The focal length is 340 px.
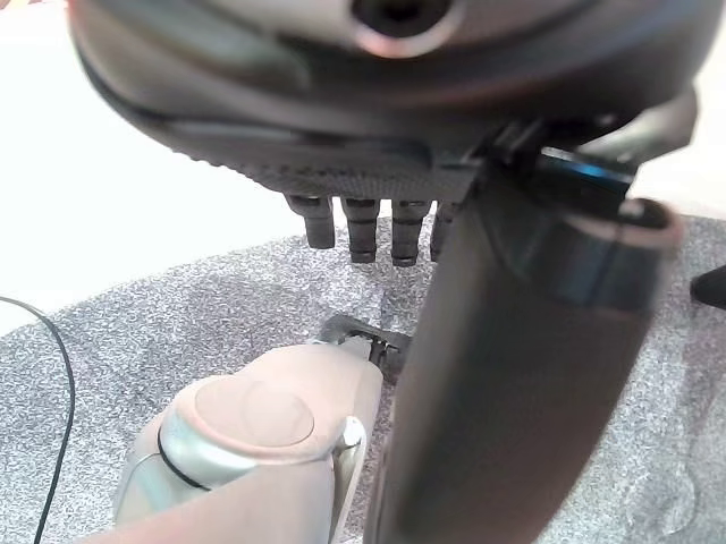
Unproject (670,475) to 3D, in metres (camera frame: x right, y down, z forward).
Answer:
(0.448, 0.292, 0.526)

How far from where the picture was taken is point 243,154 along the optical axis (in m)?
0.066

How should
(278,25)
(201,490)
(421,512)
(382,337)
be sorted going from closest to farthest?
(278,25)
(421,512)
(201,490)
(382,337)

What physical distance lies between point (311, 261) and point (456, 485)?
1.512 ft

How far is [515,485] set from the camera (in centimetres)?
7.2

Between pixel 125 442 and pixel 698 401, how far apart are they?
2.812ft

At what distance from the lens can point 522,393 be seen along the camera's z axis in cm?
6.3

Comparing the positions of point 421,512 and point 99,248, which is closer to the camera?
point 421,512

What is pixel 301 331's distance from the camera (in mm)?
514

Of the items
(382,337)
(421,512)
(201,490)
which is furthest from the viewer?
(382,337)

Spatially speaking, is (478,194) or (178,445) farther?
(178,445)

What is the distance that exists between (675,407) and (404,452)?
648mm

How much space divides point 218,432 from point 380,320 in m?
0.360

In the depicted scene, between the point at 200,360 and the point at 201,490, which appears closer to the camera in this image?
the point at 201,490

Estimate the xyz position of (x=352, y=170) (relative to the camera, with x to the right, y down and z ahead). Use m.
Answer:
(-0.006, -0.024, 0.074)

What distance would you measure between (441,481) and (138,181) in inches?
23.46

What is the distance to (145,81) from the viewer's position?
58 mm

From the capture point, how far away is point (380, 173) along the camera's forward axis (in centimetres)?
7.5

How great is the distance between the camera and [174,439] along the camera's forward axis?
6.48 inches

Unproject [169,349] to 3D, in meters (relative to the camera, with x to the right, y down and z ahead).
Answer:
(-0.303, 0.094, 0.505)

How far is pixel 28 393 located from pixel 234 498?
1.874 ft

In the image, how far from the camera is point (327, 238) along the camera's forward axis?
0.805ft

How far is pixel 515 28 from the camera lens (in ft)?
0.137
